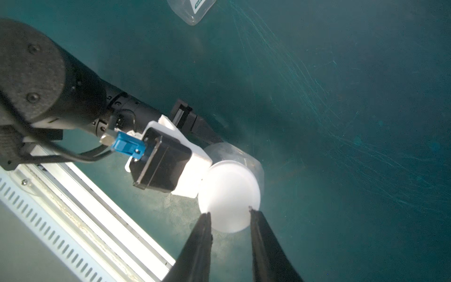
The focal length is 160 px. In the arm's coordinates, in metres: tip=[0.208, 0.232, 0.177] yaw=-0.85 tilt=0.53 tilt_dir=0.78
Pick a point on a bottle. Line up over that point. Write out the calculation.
Bottle: at (191, 10)
Where the gripper would land: (229, 171)
Error right in the image ≈ -0.068 m
Error up in the image ≈ 0.261 m
Image right, in the arm's axes = (cos(yaw), sin(yaw)) = (cos(-0.85), sin(-0.85)) = (0.660, -0.751)
Image up, in the arm's axes = (-sin(yaw), cos(yaw)) = (0.751, 0.660)
Move = error right × image right + error up × image up = -0.068 × (0.660, -0.751) + 0.261 × (0.751, 0.660) = (0.151, 0.223) m
New position = tip + move = (0.208, 0.232) + (0.151, 0.223) = (0.359, 0.455) m
Distance to move = √(0.151² + 0.223²) = 0.269 m
Lined up before moving (within 0.02 m)? 0.269 ≥ 0.02, so no
